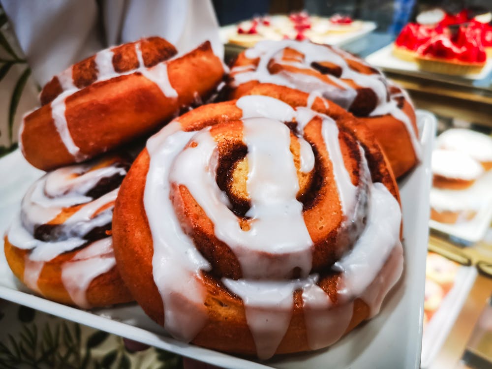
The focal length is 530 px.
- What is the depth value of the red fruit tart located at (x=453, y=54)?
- 21.3 inches
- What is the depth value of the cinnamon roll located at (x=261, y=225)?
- 9.5 inches
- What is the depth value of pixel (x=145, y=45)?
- 12.3 inches
